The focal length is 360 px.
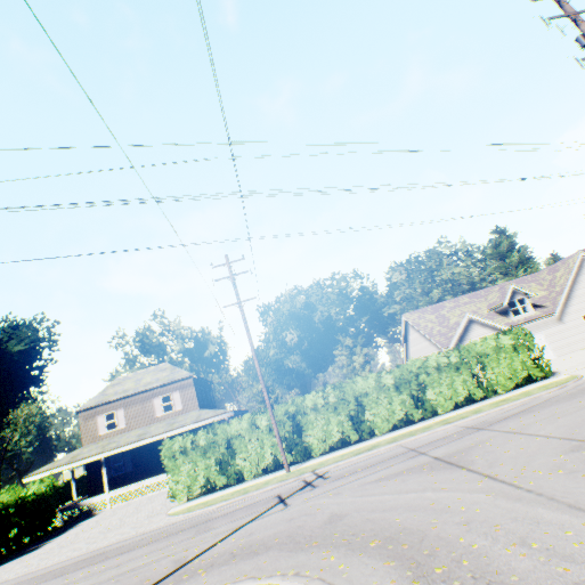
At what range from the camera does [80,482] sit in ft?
149

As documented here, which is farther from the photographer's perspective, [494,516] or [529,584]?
[494,516]

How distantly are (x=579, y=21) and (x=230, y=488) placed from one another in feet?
74.3

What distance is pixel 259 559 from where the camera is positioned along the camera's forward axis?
878 cm

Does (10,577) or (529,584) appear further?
(10,577)

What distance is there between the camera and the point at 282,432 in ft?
66.6

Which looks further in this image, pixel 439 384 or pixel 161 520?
pixel 439 384

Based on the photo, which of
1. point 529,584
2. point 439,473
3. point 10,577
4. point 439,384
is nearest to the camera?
point 529,584

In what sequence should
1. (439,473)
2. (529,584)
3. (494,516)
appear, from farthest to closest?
(439,473) > (494,516) > (529,584)

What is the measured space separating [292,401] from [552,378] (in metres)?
14.4

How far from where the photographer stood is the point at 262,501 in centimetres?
1448

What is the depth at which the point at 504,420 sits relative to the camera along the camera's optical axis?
601 inches

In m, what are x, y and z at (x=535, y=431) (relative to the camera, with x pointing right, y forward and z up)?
(7.49, 12.22, -4.30)

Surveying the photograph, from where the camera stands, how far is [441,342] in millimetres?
32751

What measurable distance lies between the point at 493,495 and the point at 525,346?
55.0ft

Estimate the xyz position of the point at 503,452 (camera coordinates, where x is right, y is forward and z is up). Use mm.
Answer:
(5947, 11153, -4524)

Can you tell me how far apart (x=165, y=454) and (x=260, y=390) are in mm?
40358

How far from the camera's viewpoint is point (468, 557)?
6287mm

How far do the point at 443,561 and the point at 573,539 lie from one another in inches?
74.6

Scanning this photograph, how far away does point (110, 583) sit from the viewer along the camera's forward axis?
10.4 meters

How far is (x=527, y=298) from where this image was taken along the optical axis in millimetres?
34483

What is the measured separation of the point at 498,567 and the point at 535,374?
19.1 m

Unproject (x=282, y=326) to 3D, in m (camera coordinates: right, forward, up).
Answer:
(-2.29, 70.08, -6.44)
